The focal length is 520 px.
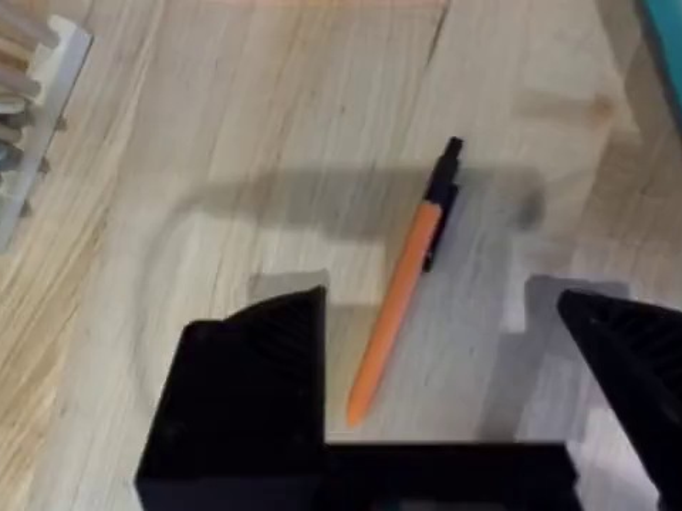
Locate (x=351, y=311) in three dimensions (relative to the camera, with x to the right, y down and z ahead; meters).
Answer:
(0.005, 0.028, 0.256)

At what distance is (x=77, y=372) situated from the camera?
0.267m

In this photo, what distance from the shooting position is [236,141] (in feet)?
0.856

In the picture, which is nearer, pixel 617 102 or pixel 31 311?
pixel 617 102

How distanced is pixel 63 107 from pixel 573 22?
25.7 centimetres

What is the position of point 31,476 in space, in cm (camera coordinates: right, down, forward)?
(-16.4, 11.7, 26.8)

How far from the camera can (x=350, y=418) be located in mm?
253

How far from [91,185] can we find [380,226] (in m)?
0.151

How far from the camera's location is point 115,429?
265 millimetres

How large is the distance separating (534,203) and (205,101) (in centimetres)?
17.1

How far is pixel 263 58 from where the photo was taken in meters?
0.260

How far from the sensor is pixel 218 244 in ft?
0.857

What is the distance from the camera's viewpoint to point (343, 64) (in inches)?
10.12

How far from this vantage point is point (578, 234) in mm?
248

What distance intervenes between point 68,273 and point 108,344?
0.141 ft

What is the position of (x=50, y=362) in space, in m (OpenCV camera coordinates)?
(-0.153, 0.056, 0.268)

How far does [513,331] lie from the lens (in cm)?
25.0

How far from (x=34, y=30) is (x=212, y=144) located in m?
0.099

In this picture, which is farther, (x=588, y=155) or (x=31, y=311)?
(x=31, y=311)

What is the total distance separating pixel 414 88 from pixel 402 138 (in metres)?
0.025
